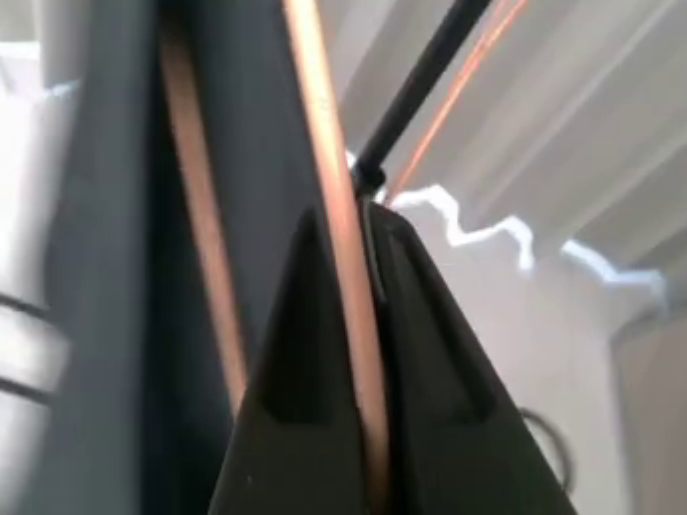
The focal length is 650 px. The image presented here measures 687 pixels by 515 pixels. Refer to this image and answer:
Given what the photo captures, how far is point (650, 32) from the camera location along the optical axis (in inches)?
42.34

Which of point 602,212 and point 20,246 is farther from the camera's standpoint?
point 602,212

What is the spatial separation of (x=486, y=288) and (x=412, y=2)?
2.307ft

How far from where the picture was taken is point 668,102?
119.1cm

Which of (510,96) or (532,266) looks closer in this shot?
(510,96)

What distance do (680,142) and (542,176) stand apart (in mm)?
265

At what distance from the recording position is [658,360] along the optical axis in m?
1.477

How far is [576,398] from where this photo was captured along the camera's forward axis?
1494 mm

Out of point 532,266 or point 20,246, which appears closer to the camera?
point 20,246

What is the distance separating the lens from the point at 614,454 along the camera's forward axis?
1455 mm

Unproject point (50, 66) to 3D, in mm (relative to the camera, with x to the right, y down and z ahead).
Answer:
(-633, -412, 1331)

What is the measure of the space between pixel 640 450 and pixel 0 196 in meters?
1.430

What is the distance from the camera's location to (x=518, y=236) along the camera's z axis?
1620mm

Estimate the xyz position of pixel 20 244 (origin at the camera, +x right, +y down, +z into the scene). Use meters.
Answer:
(-0.610, -0.025, 1.170)

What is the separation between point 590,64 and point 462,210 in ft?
1.633

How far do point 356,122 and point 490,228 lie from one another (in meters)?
0.468

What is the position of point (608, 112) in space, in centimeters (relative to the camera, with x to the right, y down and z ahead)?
(48.9, -27.0, 122.6)

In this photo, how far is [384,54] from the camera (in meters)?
1.197

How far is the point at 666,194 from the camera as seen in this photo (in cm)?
142.2

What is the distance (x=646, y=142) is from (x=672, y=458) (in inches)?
25.31

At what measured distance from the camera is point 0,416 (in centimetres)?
103.1
